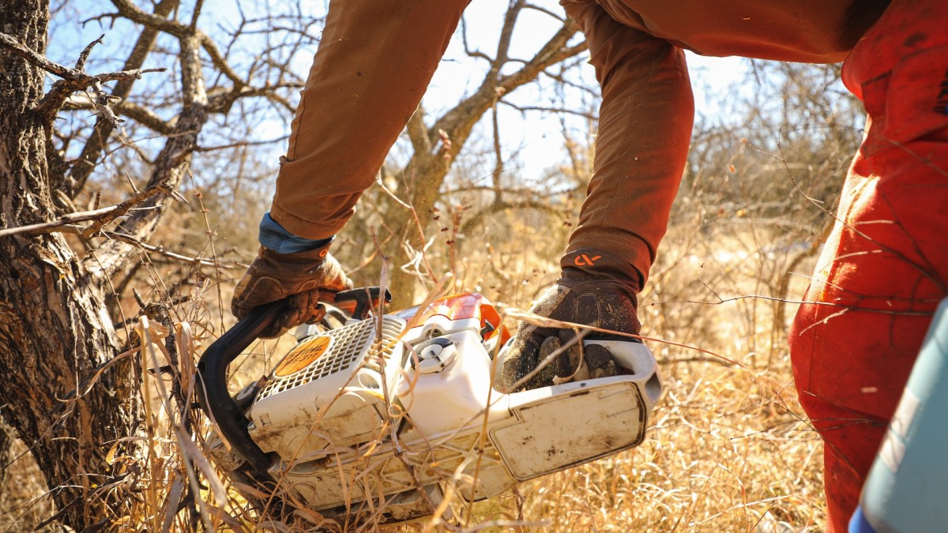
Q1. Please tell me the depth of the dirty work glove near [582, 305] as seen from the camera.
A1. 71.4 cm

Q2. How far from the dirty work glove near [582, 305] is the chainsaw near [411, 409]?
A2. 19.7 cm

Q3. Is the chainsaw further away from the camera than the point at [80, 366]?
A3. No

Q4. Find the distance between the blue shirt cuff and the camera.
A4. 75.6 cm

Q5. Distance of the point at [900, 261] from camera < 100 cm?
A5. Yes

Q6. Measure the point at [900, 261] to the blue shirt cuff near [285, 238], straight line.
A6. 56.2 cm

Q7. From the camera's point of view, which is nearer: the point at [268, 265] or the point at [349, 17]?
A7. The point at [349, 17]

